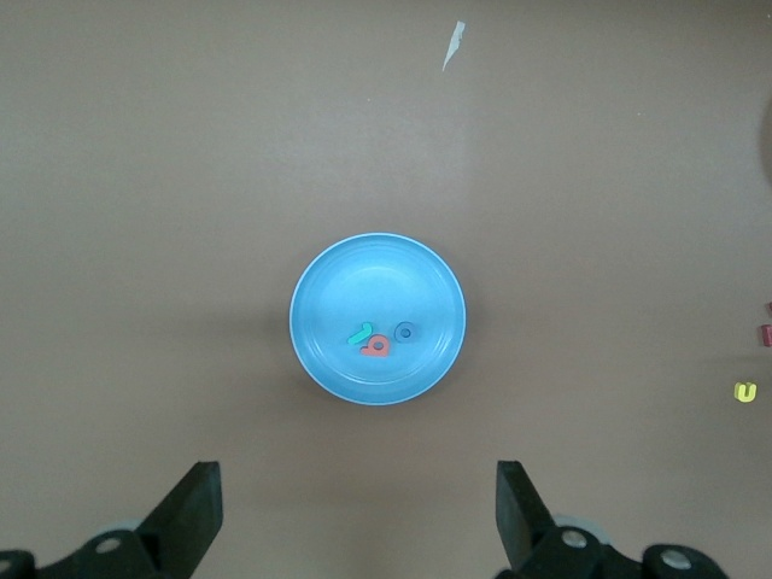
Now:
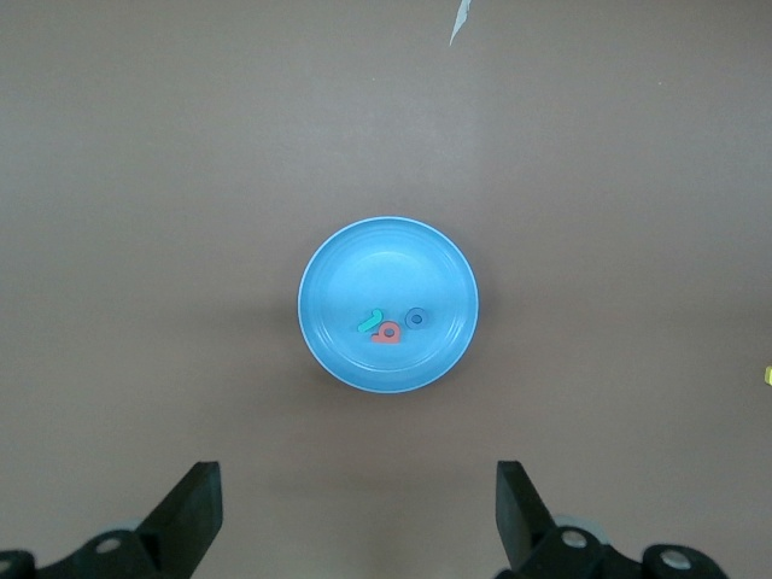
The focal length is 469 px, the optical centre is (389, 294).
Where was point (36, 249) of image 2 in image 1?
[28, 256]
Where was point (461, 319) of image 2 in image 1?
[448, 333]
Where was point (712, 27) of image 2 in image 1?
[687, 63]
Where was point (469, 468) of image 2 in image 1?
[454, 479]
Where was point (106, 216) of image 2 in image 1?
[101, 226]
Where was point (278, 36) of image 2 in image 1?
[276, 56]
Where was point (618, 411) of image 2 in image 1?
[597, 425]
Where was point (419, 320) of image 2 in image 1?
[407, 334]
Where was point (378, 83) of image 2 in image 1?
[372, 104]
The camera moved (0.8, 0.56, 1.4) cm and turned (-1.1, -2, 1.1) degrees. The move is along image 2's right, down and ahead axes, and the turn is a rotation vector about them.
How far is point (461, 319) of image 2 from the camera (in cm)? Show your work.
Same point in image 1: (448, 333)
Lens distortion: small
Corrected for the turn = (448, 333) rotated by (1.1, 2, -1.1) degrees = (465, 323)
Shift in x = 465 - 461 = 4 px, too small to triangulate
Estimated depth: about 52.7 cm
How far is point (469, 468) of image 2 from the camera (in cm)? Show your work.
Same point in image 1: (454, 479)
Lens distortion: small
Corrected for the turn = (454, 479) rotated by (1.1, 2, -1.1) degrees = (474, 468)
Shift in x = 474 - 469 = 5 px, too small to triangulate
Estimated depth: about 57.4 cm
